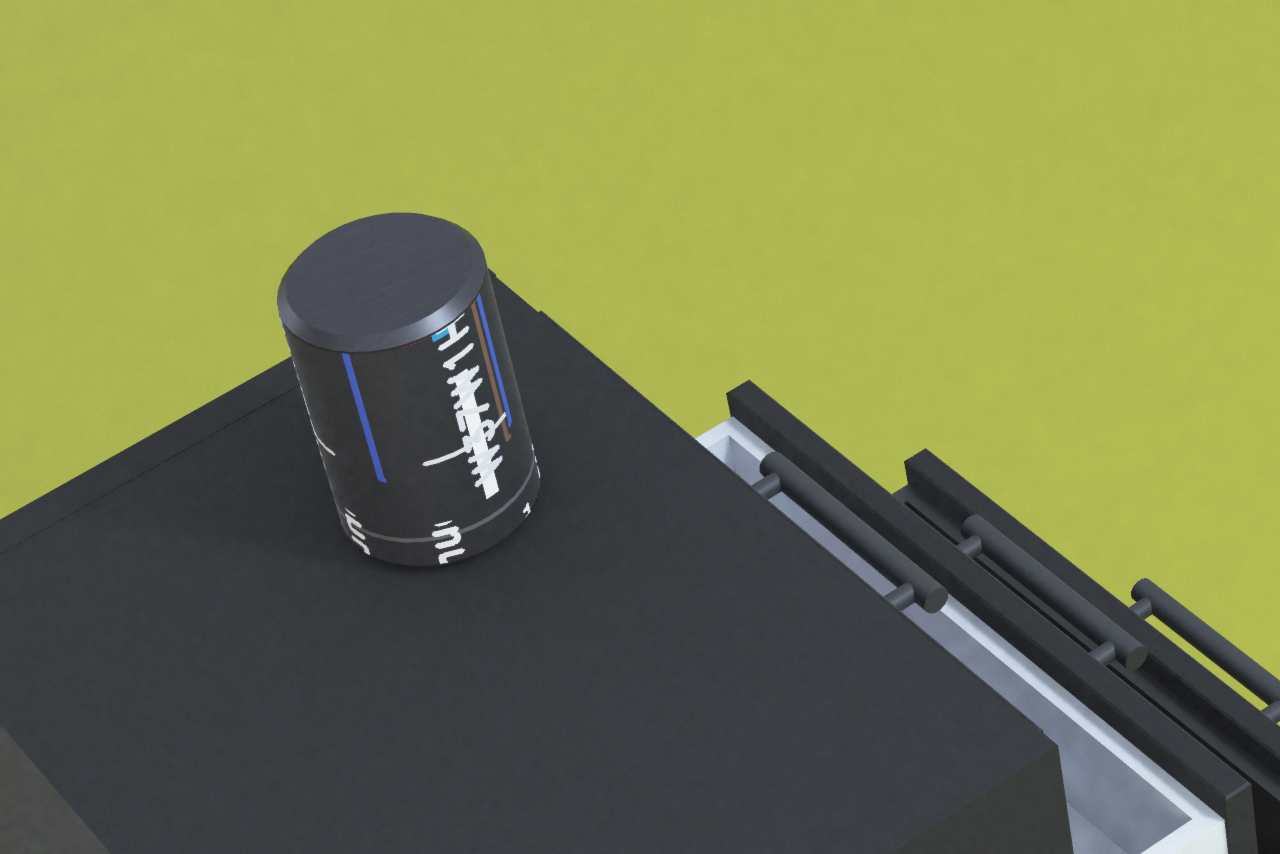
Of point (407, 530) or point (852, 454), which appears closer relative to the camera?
point (407, 530)

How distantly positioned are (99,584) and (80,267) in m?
0.94

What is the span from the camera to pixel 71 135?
246.9cm

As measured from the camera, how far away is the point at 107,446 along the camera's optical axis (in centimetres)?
223.7

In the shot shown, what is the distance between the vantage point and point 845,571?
1.39 metres

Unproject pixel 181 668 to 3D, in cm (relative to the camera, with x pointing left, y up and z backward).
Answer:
(16.2, -8.5, -140.5)

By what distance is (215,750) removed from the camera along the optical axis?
1.37 meters

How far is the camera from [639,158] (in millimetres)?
2353

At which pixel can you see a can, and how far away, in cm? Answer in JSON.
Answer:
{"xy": [410, 388], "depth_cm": 136.2}

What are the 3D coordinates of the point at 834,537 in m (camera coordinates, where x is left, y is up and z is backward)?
(-0.078, -0.044, -1.591)

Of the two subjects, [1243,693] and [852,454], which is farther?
[852,454]

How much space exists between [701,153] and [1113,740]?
3.052ft

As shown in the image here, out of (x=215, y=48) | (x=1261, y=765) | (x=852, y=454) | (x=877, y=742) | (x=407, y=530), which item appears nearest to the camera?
(x=877, y=742)

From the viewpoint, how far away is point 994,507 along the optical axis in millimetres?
1687

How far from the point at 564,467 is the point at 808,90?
95.8cm

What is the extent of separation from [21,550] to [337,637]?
0.14 meters

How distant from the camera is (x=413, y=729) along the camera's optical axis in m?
1.36

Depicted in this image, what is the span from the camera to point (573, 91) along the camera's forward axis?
7.921 ft
